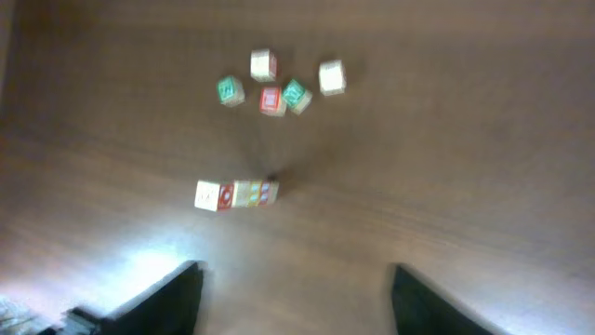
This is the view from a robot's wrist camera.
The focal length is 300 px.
**Question:** The red-faced cube seen at 273,105 closer than 0.2 metres to the fingertips?
**Answer:** No.

**Question:** The green-faced cube seen at 296,94 closer than 0.2 metres to the fingertips?
**Answer:** No.

